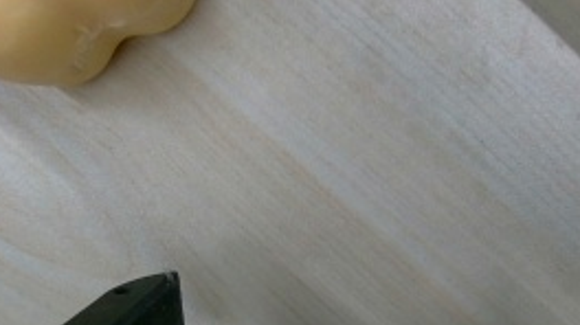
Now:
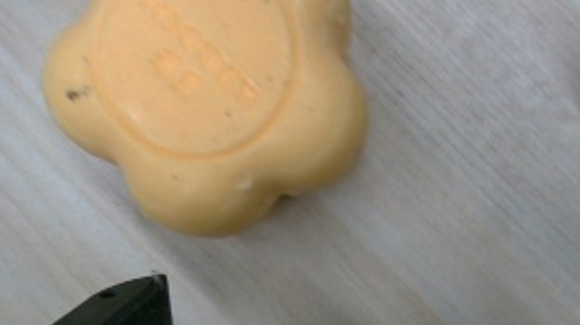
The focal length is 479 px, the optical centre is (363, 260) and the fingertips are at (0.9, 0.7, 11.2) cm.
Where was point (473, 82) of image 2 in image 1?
out of view
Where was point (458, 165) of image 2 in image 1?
[320, 5]
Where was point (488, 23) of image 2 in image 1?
out of view
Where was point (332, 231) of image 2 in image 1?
[189, 89]
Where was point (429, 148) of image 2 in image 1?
out of view
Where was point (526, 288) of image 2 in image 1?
[407, 138]
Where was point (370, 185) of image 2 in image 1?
[225, 33]
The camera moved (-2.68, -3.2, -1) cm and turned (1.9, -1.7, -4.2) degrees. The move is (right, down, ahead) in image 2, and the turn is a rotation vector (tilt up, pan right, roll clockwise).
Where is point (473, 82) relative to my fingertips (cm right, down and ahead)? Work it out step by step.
Same point in image 1: out of view, so can't triangulate
Estimated depth ~ 12.2 cm
Right of the camera = (x - centre x) * depth / focal length = (473 - 363) * 12.2 / 479 = 2.8 cm
Down from the camera = (y - centre y) * depth / focal length = (82 - 260) * 12.2 / 479 = -4.5 cm
Offset = (right, down, depth) - fingertips = (2.8, -4.5, 12.2) - (0.9, 0.7, 11.2) = (1.9, -5.2, 1.0) cm
Between the fingers? no
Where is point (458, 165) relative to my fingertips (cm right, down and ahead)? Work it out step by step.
Same point in image 1: (320, 5)
Lens distortion: small
Corrected for the turn = (320, 5) rotated by (-1.9, 1.7, 4.2) degrees = (353, 24)
Shift in y = 24 - 165 = -141 px
Pixels from centre = 24 - 260 = -236 px
Depth = (focal length * move down - pixels from centre * move ahead) / shift = (479 * (-3.2) - (-236) * (-1)) / (-141) = (-1532.8 - 236) / (-141) = -1768.8 / (-141) = 12.5 cm
Right of the camera = (x - centre x) * depth / focal length = (458 - 363) * 12.5 / 479 = 2.5 cm
Down from the camera = (y - centre y) * depth / focal length = (165 - 260) * 12.5 / 479 = -2.5 cm
Offset = (right, down, depth) - fingertips = (2.5, -2.5, 12.5) - (0.9, 0.7, 11.2) = (1.6, -3.2, 1.3) cm
Between the fingers? no
